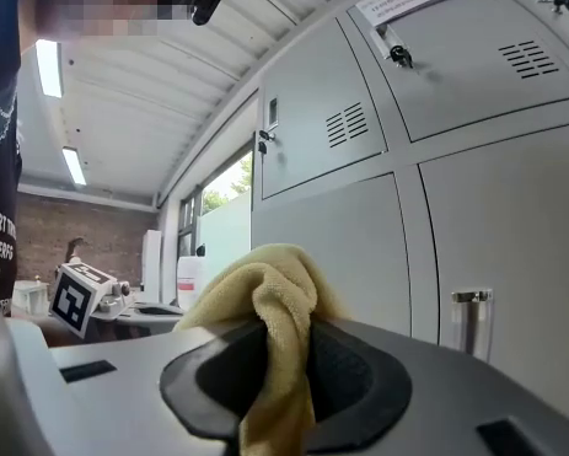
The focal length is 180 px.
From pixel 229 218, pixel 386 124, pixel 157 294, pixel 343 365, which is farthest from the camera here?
pixel 157 294

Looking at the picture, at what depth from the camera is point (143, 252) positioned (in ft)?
11.46

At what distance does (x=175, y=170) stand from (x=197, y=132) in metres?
0.99

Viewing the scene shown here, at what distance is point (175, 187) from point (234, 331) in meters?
3.73

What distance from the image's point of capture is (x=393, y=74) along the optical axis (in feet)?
0.68

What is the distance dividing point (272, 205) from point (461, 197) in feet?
1.00

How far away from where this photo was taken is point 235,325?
8.4cm

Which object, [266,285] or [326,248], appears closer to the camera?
[266,285]

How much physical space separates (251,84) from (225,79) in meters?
0.36

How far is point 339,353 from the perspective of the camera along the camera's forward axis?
72mm

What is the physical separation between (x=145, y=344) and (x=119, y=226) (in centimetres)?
500.6

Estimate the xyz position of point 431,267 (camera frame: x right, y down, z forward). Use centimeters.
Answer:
(15.7, 4.3, 16.5)

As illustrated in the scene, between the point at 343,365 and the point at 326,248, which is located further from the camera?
the point at 326,248

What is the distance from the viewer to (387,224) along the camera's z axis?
20.6 cm

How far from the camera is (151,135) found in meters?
2.04

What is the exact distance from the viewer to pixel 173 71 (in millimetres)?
1255

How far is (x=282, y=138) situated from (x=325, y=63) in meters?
0.19

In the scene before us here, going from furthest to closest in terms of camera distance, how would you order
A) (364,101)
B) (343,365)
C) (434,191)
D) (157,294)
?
1. (157,294)
2. (364,101)
3. (434,191)
4. (343,365)

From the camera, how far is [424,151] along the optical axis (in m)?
0.18

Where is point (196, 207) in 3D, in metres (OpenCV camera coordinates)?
(-1.460, -0.338, 2.897)

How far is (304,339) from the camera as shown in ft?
0.30

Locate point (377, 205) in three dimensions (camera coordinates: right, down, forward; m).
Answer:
(0.117, -0.027, 0.217)
